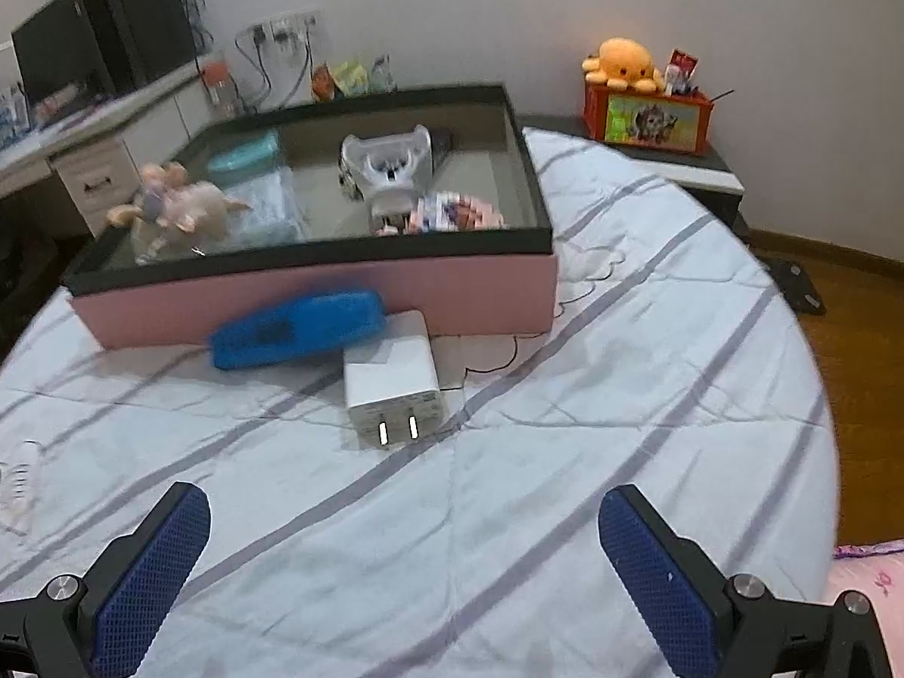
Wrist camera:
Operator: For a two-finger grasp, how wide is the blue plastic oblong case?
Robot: Somewhere near 2.8 centimeters.
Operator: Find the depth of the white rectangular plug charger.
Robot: 18.9 centimeters from the camera.
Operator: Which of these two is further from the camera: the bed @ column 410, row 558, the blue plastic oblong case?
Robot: The blue plastic oblong case is further away.
